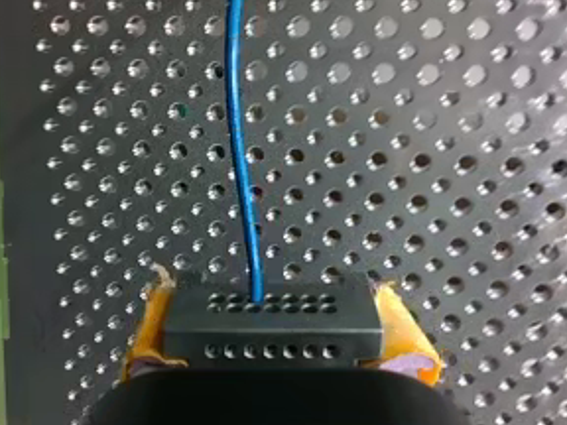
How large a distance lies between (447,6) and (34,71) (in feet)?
0.67

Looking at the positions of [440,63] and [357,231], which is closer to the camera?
[440,63]

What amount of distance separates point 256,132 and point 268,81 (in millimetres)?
25

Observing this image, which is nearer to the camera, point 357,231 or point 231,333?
point 231,333

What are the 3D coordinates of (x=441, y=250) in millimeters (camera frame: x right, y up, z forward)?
(77, -19, 292)

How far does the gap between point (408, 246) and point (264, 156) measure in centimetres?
8.4

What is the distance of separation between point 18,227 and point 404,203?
0.692ft

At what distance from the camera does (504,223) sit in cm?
28.4

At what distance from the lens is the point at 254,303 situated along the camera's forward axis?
120 millimetres

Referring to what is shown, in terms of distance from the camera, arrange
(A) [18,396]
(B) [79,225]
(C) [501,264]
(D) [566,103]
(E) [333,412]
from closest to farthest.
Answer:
(E) [333,412], (D) [566,103], (C) [501,264], (B) [79,225], (A) [18,396]

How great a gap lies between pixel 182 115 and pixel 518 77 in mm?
158

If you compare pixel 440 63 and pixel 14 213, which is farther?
pixel 14 213

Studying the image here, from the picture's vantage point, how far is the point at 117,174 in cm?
31.0

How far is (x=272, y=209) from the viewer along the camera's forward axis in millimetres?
304

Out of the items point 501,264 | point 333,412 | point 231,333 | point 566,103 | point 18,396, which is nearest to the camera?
point 333,412

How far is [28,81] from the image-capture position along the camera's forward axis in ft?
1.00

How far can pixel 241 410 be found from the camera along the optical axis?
78 mm

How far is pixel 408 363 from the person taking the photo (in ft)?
0.38

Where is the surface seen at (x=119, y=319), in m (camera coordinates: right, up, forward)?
(-0.094, -0.061, 0.334)

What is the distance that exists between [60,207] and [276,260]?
123mm

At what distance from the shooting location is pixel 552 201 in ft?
0.91

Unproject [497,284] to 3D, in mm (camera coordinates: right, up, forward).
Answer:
(104, -35, 293)

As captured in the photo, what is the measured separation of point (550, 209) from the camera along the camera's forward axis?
28.2cm
